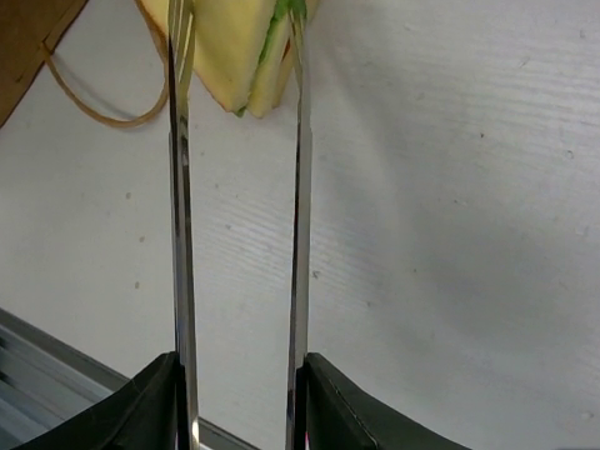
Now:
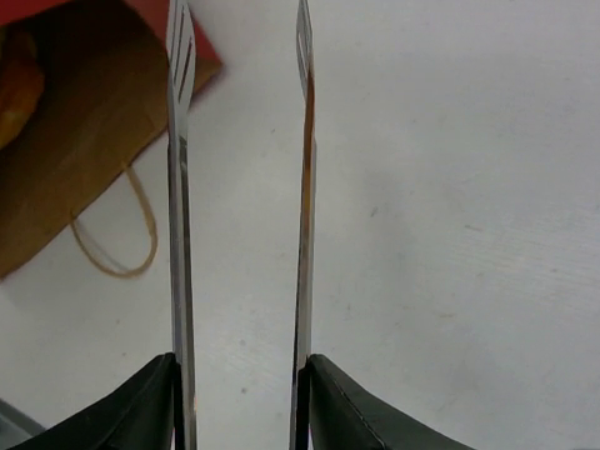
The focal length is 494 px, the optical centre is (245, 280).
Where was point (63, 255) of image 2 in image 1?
[44, 108]
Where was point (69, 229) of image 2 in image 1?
[46, 69]
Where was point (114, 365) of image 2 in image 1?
[131, 254]
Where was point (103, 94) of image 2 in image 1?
out of view
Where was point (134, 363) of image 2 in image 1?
[157, 248]
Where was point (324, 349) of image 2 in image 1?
[445, 203]
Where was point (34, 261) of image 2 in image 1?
[8, 124]
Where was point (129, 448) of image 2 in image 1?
on the gripper
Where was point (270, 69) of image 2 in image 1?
out of view
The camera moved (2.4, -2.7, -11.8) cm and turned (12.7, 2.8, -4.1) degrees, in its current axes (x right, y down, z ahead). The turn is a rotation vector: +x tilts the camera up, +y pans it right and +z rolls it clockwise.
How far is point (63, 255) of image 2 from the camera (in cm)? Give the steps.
Match in image 1: (44, 108)
Lens distortion: small
Without the rotation = (44, 108) rotated by (-12.7, -2.8, 4.1) degrees = (36, 207)
Disparity in y = 207 - 255 = -48 px
Pixels from centre = 207 - 280 = -73 px
Depth = (focal length · move down - pixels from centre · move ahead) / disparity = (494 · (-2.7) - (-73) · (-11.8)) / (-48) = (-1333.8 - 861.4) / (-48) = -2195.2 / (-48) = 45.7 cm
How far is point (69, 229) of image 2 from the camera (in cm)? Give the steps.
Match in image 1: (46, 69)
Lens distortion: small
Without the rotation = (46, 69) rotated by (-12.7, -2.8, 4.1) degrees = (43, 173)
Disparity in y = 173 - 229 = -56 px
Pixels from centre = 173 - 280 = -107 px
Depth = (focal length · move down - pixels from centre · move ahead) / disparity = (494 · (-2.7) - (-107) · (-11.8)) / (-56) = (-1333.8 - 1262.6) / (-56) = -2596.4 / (-56) = 46.4 cm
